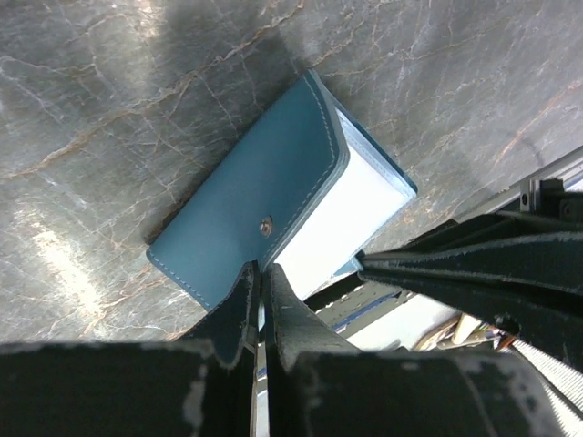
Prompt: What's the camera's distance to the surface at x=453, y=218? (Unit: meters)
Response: ~0.391 m.

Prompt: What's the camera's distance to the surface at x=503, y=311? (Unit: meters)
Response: ~0.169 m.

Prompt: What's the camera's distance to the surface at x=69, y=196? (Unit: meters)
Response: ~0.137 m.

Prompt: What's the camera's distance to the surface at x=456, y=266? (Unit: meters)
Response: ~0.182 m.

